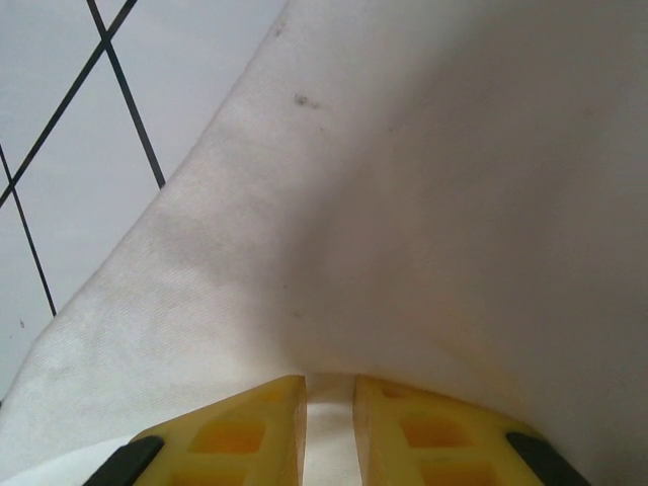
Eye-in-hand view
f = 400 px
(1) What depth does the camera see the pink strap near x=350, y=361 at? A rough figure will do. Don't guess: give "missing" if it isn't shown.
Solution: missing
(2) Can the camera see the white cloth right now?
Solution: Yes.
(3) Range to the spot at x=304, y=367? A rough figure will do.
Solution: The distance from the camera to the spot at x=304, y=367 comes out to 4 inches.
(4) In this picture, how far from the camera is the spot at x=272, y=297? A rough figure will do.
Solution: In this image, the depth of the spot at x=272, y=297 is roughly 4 inches.
